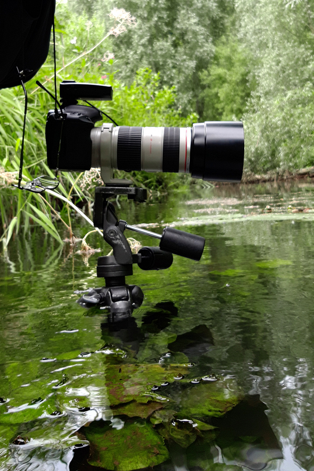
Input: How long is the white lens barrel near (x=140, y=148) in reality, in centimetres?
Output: Around 17 centimetres, longest side.
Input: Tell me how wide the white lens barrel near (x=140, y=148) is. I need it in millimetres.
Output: My estimate is 72 millimetres.
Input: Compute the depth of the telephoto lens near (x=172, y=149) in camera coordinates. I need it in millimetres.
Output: It's 1207 millimetres away.
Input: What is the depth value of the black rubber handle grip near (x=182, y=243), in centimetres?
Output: Somewhere near 124 centimetres.
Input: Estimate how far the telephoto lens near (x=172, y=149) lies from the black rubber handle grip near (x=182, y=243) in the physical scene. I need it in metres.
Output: That's roughly 0.16 metres.
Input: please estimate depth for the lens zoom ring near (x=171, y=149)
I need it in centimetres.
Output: Its depth is about 121 centimetres.
